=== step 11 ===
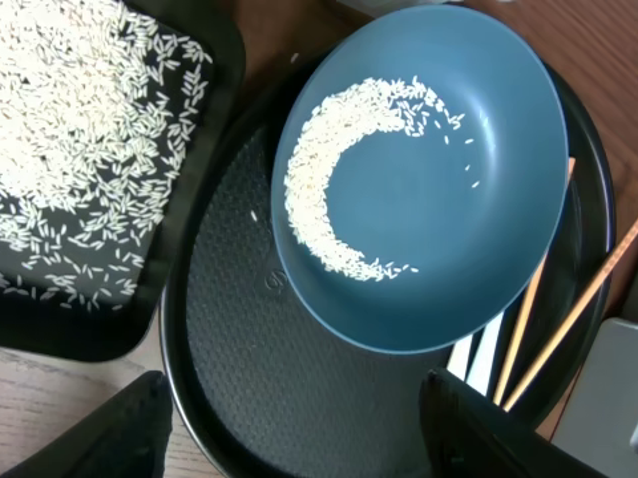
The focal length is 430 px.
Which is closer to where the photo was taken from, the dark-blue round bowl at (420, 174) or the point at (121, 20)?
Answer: point at (121, 20)
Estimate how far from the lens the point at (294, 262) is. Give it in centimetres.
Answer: 26.5
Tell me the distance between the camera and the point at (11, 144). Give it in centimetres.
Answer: 21.1
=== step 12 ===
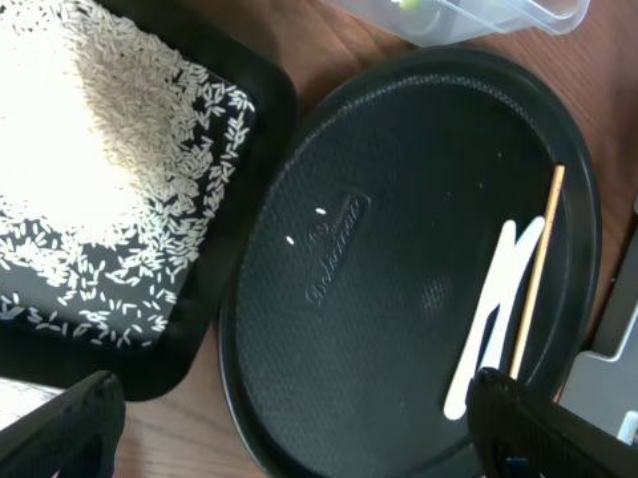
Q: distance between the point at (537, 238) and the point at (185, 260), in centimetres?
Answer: 30.8
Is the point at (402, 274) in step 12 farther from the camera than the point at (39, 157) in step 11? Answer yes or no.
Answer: Yes.
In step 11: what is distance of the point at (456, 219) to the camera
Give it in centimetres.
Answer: 32.5
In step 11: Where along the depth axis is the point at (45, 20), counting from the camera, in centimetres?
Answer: 20.5
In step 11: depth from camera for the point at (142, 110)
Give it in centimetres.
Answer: 23.1
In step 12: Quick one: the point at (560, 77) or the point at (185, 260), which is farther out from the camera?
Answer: point at (560, 77)
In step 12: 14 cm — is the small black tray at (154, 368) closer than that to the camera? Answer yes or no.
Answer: No.
